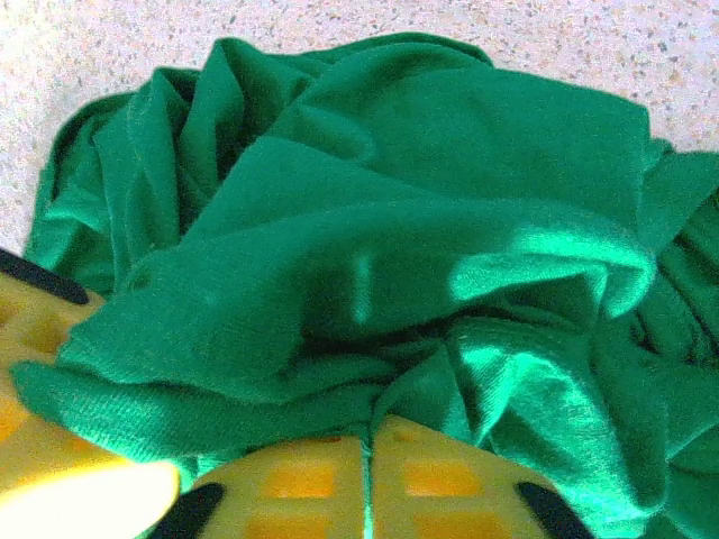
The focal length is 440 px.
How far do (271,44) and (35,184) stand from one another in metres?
0.168

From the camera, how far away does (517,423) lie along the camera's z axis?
4.30 inches

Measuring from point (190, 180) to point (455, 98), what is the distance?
0.103 m

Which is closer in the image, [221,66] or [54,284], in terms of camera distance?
[54,284]

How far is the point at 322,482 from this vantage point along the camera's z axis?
70 millimetres

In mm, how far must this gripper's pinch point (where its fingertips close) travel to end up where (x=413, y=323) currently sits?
26

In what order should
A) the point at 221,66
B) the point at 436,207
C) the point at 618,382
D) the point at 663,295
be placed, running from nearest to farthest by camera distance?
the point at 436,207, the point at 618,382, the point at 663,295, the point at 221,66

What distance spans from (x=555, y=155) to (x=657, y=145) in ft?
0.132

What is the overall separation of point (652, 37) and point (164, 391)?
0.239 m

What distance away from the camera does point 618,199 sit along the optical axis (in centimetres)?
13.7

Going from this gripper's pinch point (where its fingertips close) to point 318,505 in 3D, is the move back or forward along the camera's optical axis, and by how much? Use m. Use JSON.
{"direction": "back", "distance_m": 0.034}

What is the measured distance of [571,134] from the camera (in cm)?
14.4

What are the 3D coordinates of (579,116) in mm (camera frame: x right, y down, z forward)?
(73, -53, 146)

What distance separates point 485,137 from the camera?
0.154 meters

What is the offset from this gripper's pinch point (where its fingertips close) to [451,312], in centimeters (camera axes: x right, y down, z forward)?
(1.9, -2.6, 0.6)

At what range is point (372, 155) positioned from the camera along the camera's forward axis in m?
0.156

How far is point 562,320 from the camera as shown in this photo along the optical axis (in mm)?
112

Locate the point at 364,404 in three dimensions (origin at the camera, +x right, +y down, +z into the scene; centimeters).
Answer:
(0.1, 2.6, 8.6)

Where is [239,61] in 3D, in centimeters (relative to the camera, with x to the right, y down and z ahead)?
(-5.4, -9.5, 19.5)

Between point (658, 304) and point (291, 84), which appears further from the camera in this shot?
point (291, 84)

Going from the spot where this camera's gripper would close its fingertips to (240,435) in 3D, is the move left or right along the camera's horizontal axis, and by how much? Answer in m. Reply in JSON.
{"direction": "left", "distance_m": 0.022}

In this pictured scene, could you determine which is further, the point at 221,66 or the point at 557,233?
the point at 221,66

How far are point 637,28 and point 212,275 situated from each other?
0.731 ft

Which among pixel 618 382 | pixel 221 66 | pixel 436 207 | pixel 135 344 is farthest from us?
pixel 221 66

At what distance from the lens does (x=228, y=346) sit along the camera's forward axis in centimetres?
7.3

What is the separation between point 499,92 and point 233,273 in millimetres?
123

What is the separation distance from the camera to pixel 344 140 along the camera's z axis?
15.7cm
